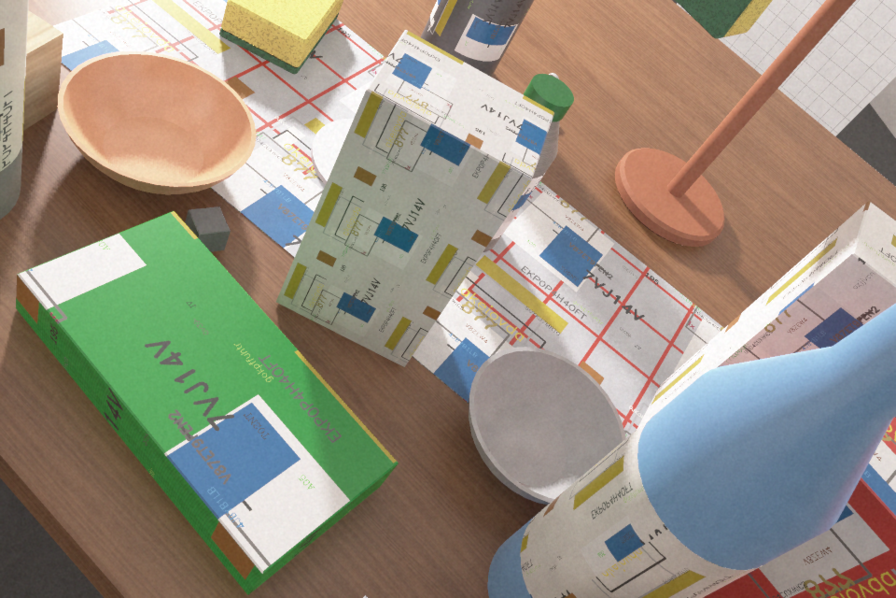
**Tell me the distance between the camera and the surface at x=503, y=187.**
41.1 centimeters.

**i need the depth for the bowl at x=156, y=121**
56.1 centimeters.

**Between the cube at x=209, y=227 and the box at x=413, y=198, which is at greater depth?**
The cube.

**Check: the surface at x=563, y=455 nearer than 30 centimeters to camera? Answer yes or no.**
No.

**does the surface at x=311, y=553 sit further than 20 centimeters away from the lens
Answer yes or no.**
Yes.

